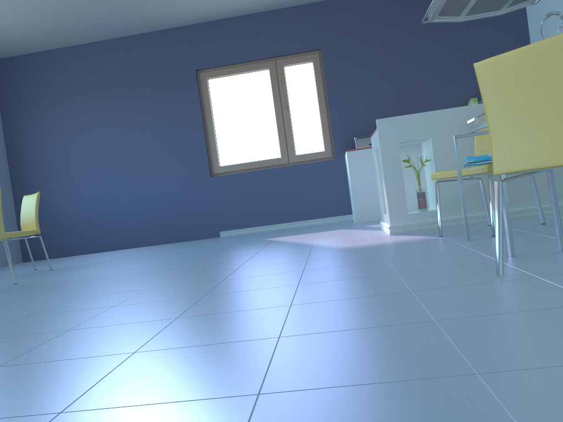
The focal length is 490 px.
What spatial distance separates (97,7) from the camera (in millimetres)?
4884

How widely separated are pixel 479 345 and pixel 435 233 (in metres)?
2.16

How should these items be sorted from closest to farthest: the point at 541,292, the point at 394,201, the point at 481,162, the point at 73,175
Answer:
1. the point at 541,292
2. the point at 481,162
3. the point at 394,201
4. the point at 73,175

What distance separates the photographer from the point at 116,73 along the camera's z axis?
5.78 m

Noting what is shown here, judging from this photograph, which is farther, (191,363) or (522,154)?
(522,154)

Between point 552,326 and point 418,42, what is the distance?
4.95 metres

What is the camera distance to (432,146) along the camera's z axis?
3307mm

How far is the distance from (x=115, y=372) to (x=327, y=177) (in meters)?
4.60

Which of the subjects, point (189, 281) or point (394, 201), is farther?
point (394, 201)

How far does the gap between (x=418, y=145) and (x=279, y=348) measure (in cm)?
284

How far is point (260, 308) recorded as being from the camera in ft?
5.28

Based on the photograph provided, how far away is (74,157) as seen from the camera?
588 cm

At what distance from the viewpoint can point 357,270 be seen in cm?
211

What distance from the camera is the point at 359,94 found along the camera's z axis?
5.50 m

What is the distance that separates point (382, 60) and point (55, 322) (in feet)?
15.2

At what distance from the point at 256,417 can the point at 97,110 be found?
18.7 feet

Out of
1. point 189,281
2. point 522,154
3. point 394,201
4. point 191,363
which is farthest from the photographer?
point 394,201

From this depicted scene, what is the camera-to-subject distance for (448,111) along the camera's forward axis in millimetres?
3287

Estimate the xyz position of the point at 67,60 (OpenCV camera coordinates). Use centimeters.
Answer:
(-256, -181, 584)

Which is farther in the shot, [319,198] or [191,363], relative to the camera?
[319,198]

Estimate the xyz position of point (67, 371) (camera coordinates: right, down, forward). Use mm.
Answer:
(-526, 395, 1202)

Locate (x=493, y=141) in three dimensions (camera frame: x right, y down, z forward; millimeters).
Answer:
(699, -229, 1604)

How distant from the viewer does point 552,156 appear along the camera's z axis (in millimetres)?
1444
